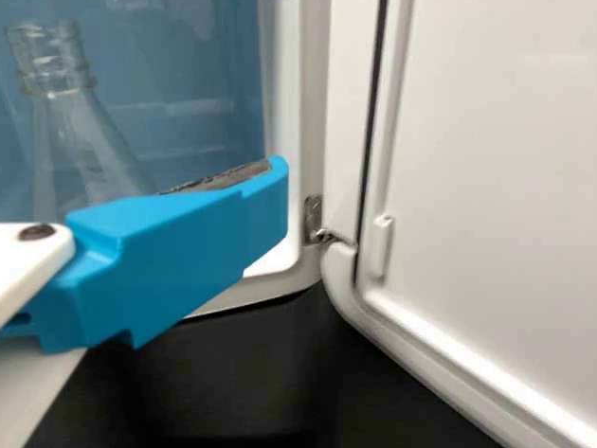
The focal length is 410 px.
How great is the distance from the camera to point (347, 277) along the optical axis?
23.8 cm

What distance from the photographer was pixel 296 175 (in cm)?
23.7

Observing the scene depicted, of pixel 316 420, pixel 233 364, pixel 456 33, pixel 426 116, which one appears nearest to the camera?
pixel 456 33

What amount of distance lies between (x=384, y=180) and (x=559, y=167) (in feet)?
0.245

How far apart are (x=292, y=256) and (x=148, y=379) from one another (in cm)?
10.8

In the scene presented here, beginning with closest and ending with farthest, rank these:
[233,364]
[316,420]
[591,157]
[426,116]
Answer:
1. [591,157]
2. [426,116]
3. [316,420]
4. [233,364]

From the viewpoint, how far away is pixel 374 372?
22.4 cm

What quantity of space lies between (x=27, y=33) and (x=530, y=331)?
0.273 meters

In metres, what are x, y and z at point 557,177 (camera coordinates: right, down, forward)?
(0.087, -0.016, 0.141)

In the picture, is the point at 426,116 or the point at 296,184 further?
the point at 296,184

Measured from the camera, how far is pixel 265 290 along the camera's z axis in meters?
0.267

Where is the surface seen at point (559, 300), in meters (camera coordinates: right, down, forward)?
(0.096, 0.028, 0.154)

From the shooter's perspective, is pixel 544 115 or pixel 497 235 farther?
pixel 497 235

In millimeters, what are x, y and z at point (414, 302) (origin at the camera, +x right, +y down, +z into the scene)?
(59, 40, 212)

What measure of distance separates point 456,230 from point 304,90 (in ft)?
0.328

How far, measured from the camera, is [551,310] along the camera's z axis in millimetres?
157

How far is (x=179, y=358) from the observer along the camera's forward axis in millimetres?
237

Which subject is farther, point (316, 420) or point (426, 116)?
point (316, 420)

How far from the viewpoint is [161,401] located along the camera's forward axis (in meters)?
0.215

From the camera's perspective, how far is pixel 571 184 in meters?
0.139

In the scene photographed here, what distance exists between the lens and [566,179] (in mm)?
140

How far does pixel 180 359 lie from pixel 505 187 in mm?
189

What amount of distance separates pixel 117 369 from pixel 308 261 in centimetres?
12.7
